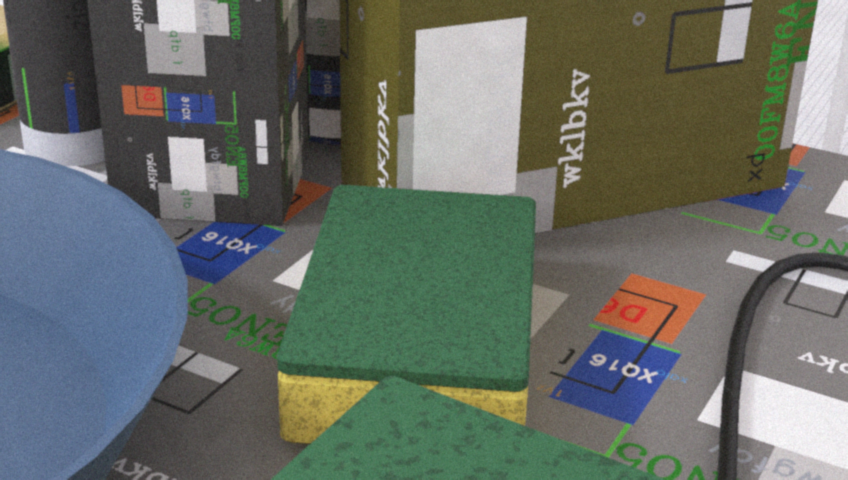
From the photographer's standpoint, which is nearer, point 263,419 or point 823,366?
point 263,419

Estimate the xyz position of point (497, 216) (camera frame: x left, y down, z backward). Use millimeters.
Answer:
(-25, -8, -445)

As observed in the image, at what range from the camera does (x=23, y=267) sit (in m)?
0.441

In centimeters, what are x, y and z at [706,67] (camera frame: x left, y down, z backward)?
(-10.8, -6.6, -49.2)

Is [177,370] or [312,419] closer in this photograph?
[312,419]

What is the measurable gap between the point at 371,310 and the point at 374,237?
45 millimetres

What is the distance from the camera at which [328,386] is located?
0.370m

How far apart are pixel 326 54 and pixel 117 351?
7.34 inches

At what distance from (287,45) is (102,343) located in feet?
0.459

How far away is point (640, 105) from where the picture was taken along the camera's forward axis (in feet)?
1.603

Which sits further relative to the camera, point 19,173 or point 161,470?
point 19,173

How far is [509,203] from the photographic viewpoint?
45.3cm

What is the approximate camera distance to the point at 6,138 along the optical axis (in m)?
0.562

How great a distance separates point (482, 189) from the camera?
1.570ft

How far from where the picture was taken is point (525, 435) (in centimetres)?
32.6

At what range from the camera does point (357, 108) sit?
1.608 feet

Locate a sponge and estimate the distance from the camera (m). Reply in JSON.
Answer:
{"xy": [411, 304], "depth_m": 0.394}

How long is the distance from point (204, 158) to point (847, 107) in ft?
5.528
